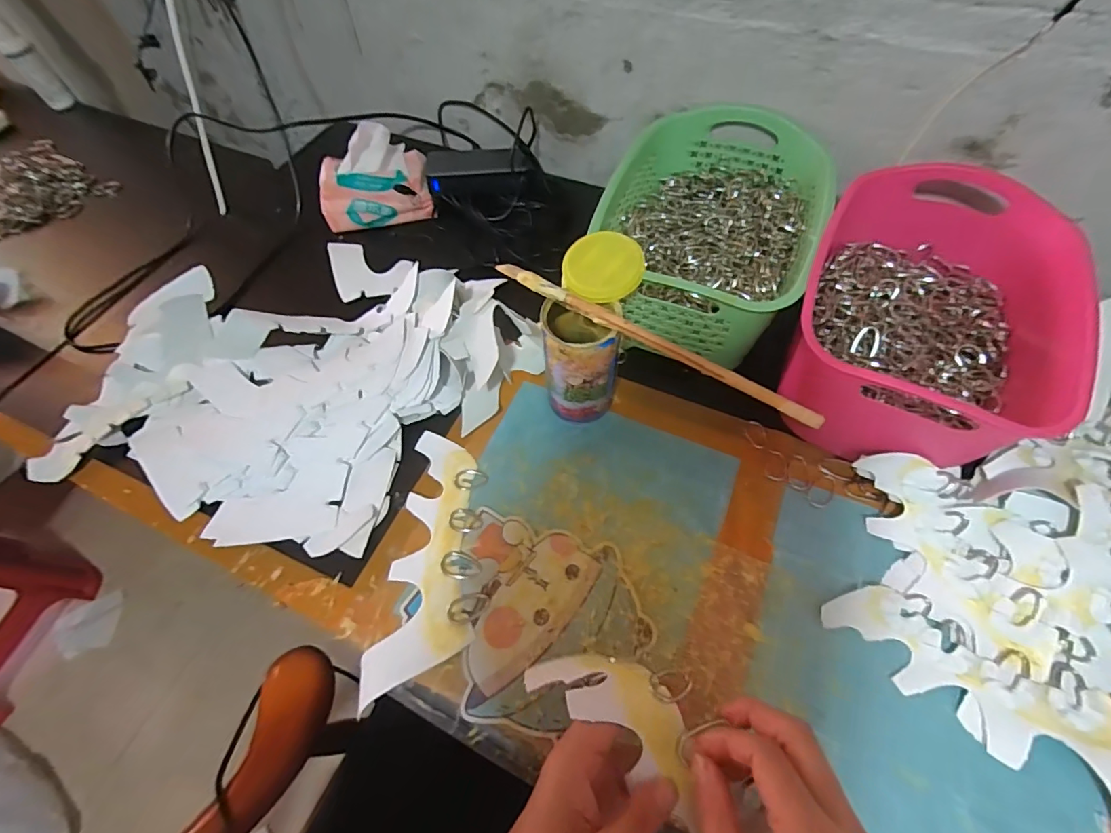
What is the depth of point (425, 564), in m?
0.408
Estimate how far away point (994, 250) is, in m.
0.383
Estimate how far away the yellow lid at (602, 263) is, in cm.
39.9
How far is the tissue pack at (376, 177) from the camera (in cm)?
61.7
